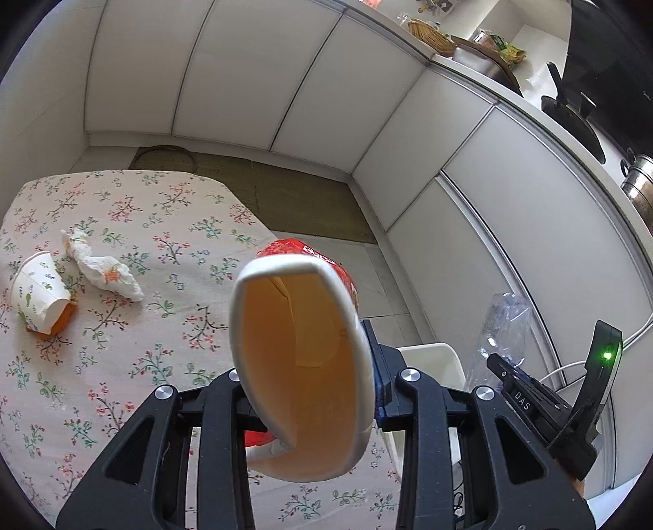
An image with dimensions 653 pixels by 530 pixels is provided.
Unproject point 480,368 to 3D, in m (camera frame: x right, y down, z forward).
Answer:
(0.165, 0.108, 0.217)

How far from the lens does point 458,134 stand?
63.7 cm

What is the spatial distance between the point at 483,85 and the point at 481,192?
367 millimetres

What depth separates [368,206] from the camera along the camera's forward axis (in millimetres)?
1066

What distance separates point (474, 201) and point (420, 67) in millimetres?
609

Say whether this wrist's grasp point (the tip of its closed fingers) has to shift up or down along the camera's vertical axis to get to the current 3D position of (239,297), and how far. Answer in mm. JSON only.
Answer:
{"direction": "up", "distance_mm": 27}

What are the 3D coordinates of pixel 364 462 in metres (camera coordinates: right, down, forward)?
(0.046, 0.237, 0.234)

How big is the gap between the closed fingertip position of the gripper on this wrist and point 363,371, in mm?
68

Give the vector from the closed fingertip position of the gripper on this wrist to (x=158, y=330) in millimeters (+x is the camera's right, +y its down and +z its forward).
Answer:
(-184, 35, 95)

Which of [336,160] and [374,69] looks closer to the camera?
[374,69]

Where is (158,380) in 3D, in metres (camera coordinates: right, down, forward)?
(-0.171, 0.116, 0.195)

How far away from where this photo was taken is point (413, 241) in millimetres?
807

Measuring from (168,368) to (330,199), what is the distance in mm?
943

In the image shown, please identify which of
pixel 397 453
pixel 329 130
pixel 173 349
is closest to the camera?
pixel 173 349

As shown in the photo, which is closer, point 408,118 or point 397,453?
point 397,453

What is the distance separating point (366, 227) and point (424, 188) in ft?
1.11

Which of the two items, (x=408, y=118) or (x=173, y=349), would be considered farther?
(x=408, y=118)

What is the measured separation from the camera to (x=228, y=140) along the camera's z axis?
0.81 metres

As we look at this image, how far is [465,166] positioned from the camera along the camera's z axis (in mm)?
626

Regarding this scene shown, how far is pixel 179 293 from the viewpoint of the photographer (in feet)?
0.85

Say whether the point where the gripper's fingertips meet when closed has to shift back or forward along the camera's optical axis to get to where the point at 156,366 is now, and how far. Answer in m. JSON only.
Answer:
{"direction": "forward", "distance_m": 0.072}

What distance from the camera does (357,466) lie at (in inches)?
9.02

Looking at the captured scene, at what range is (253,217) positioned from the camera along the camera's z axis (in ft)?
1.32

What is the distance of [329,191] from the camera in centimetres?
108.1

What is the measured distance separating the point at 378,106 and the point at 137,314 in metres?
1.02

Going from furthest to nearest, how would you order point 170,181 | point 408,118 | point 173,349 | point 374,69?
point 408,118 > point 374,69 > point 170,181 > point 173,349

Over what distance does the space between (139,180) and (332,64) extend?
28.89 inches
